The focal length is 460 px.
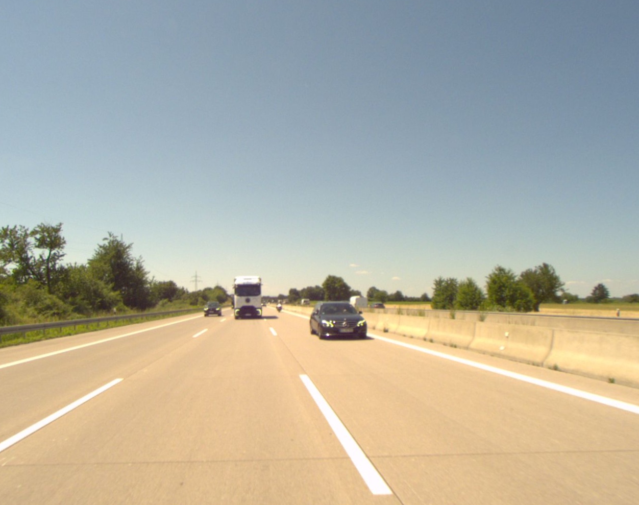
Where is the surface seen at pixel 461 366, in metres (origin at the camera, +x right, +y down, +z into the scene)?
(3.30, 2.77, 11.34)

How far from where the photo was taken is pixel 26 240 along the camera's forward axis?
45.7 metres

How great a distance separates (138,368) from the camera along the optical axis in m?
11.0

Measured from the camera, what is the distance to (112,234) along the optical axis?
222 ft

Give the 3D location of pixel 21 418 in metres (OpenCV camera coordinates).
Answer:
(-4.45, 2.45, 6.17)

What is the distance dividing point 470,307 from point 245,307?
37.2 meters

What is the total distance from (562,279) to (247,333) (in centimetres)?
7257

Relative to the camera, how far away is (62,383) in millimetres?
9048

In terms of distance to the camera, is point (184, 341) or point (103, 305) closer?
point (184, 341)

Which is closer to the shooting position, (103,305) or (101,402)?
(101,402)

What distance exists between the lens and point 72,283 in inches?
1943

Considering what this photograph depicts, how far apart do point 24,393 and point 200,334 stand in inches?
570

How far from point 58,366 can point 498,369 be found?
11.2 m

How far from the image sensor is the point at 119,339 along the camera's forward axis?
20194mm

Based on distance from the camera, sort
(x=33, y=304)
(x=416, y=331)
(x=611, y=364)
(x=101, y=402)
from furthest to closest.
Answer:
(x=33, y=304)
(x=416, y=331)
(x=611, y=364)
(x=101, y=402)

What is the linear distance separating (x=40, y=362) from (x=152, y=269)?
60.5m

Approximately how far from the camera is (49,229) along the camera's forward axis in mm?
45209

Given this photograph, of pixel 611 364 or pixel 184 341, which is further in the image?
pixel 184 341

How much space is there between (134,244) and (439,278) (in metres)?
49.0

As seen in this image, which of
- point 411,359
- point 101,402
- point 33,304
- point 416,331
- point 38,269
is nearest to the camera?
point 101,402

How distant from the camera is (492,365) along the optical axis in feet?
38.1

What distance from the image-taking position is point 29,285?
3774 centimetres

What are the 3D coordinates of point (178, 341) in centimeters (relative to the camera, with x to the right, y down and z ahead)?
(-605, 378, 1883)
